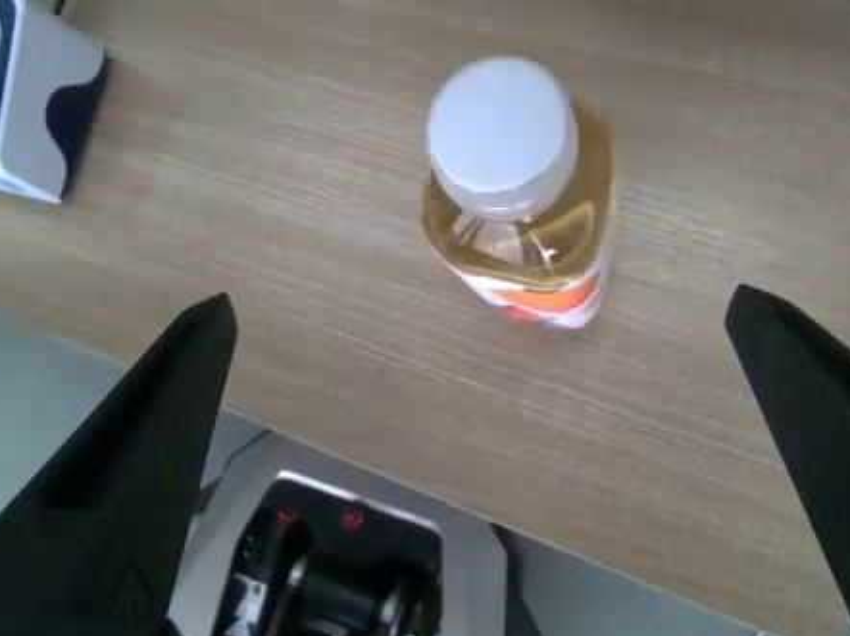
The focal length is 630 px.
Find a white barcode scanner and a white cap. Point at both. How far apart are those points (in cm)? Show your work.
White barcode scanner: pixel (4, 70), depth ≈ 35.7 cm
White cap: pixel (500, 123), depth ≈ 17.1 cm
Offset in the image plane ≈ 27.9 cm
Depth offset = 35.7 - 17.1 = 18.6 cm
Straight-line distance = √(offset in the image plane² + depth offset²) = √(27.9² + 18.6²) = 33.5 cm
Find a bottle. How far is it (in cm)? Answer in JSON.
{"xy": [518, 200], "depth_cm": 17.6}
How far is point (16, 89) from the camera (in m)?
0.36
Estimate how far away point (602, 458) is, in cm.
31.8
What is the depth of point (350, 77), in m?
0.37
